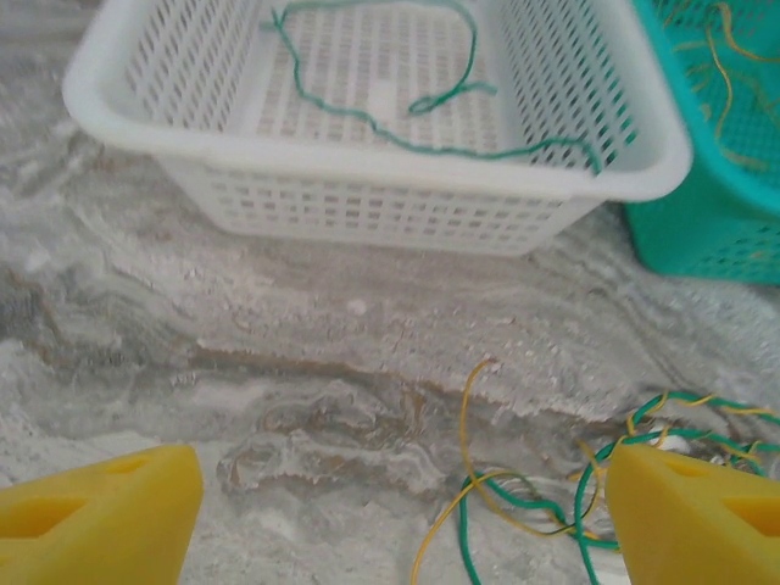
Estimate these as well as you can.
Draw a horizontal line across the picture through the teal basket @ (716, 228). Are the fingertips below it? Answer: yes
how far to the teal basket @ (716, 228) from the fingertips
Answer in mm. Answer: 229mm
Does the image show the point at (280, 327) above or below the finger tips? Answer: above
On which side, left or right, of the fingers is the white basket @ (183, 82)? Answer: left
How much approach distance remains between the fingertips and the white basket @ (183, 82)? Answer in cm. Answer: 20.9cm
